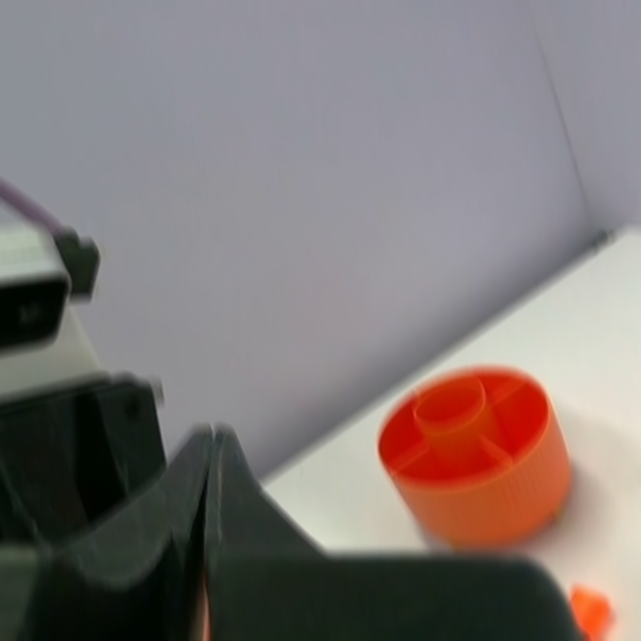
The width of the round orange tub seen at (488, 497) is 0.139 m.
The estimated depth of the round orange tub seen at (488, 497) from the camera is 0.472 m.
